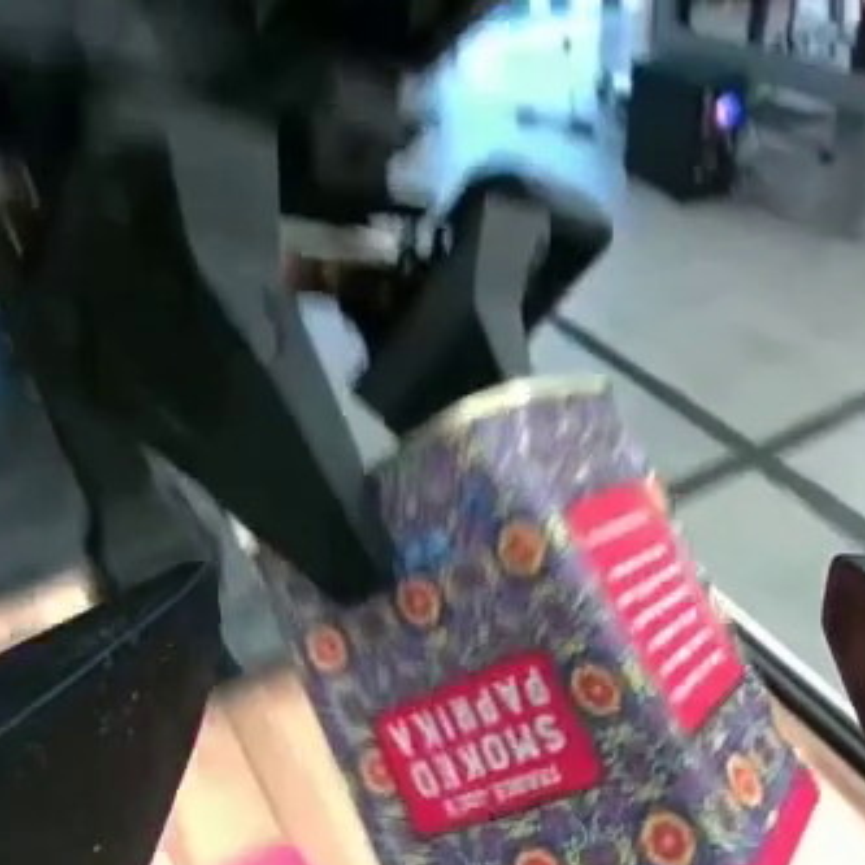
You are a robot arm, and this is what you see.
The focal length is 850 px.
What horizontal-and-vertical displacement aligns the gripper with the smoked paprika tin seen at (580, 780)? Round it. Tell me briefly. Answer: 1 cm right and 3 cm down, roughly.
